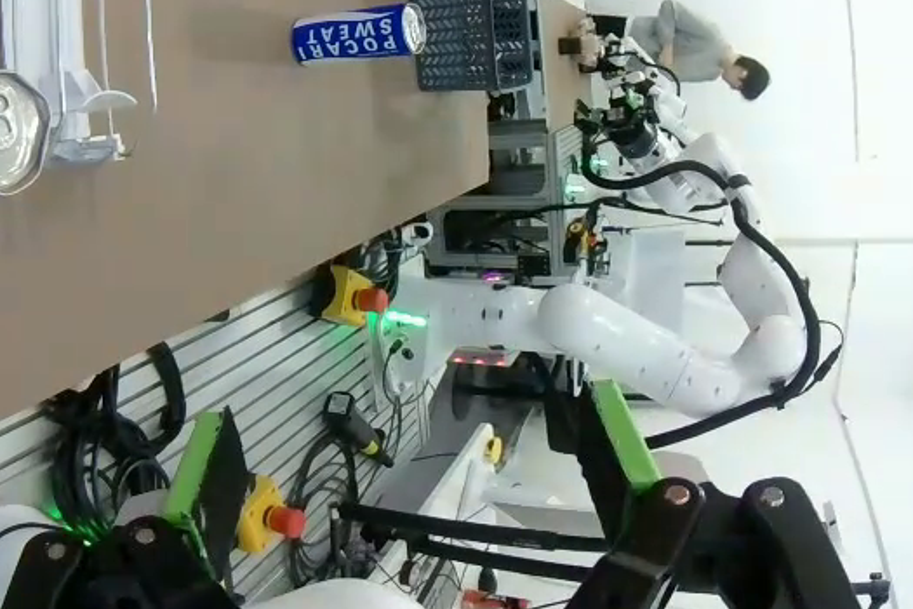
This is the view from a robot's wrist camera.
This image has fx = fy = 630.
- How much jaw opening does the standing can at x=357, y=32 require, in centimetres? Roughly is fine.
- approx. 5 cm
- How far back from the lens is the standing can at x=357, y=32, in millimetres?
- approx. 607 mm
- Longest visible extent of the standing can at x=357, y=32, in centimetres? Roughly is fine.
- approx. 14 cm
